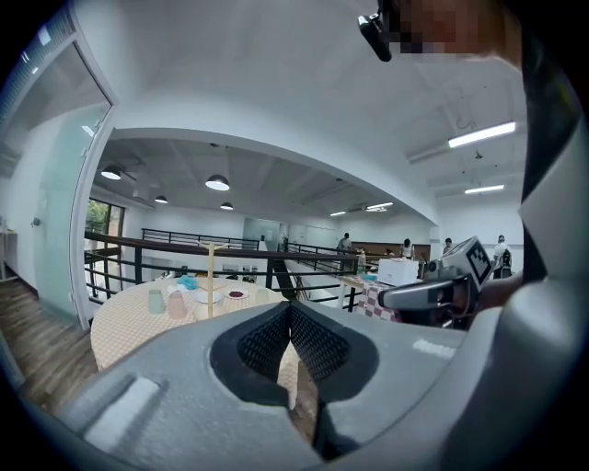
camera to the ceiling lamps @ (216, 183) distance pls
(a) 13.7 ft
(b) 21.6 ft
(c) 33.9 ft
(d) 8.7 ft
d
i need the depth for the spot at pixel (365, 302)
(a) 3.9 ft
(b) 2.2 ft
a
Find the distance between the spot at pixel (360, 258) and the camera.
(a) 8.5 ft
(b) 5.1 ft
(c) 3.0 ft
b
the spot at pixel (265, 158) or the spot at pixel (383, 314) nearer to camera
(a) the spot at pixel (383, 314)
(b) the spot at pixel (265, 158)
a
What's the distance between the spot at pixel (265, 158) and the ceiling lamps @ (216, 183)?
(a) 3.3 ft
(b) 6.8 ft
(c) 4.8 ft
b
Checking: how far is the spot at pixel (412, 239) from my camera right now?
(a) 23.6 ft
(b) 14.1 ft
b
